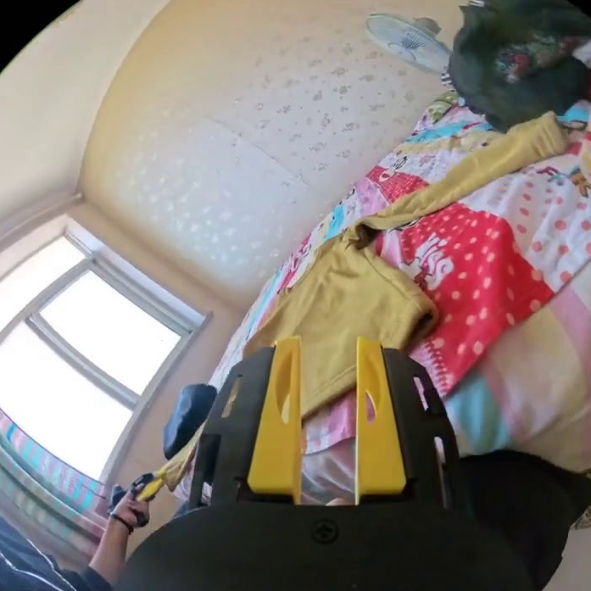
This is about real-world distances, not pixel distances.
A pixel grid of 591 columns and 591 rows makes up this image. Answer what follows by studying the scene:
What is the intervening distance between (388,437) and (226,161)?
192.2 centimetres

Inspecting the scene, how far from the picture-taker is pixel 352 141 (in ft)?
4.49

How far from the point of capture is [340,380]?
202mm

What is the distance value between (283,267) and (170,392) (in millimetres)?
1182

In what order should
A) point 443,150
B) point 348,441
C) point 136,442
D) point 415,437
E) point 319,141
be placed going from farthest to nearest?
point 319,141
point 136,442
point 443,150
point 348,441
point 415,437

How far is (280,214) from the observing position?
1.73 meters

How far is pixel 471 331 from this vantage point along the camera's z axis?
12.2cm

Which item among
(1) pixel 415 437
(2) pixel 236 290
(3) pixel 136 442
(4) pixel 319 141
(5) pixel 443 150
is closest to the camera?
(1) pixel 415 437

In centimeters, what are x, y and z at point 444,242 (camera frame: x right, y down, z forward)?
(15.7, -6.5, 22.5)

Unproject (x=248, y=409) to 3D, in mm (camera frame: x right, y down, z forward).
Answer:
(-17, 38, 76)

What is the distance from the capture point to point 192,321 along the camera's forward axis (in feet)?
6.68

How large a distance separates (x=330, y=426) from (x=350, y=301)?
0.671ft

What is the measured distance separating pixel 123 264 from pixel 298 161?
1674mm

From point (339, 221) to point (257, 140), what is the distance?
927 mm

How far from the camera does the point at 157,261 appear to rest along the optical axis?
2.07 m

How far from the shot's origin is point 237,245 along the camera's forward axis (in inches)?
76.27

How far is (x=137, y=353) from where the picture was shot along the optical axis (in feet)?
5.44

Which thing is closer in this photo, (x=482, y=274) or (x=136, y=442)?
(x=482, y=274)

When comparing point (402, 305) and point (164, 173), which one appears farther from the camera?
point (164, 173)

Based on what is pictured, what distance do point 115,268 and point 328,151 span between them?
1973 mm

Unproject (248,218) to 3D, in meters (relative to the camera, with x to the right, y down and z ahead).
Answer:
(-0.365, -0.594, 1.801)

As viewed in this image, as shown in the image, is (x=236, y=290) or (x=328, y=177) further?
(x=236, y=290)

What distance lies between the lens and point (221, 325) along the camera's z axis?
6.726 feet
